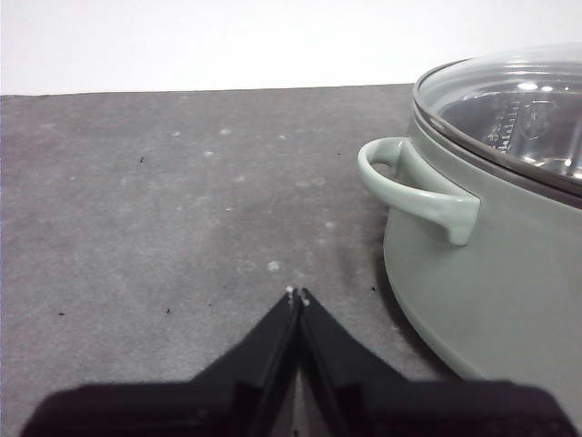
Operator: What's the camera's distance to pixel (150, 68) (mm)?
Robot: 699 millimeters
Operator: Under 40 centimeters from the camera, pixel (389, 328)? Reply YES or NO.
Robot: YES
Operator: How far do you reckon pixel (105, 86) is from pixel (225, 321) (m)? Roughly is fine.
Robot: 0.59 meters
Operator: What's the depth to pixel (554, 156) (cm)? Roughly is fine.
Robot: 32 centimeters
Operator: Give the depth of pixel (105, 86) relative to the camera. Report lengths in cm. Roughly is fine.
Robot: 71 centimeters
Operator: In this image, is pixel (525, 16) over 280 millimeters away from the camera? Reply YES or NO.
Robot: YES
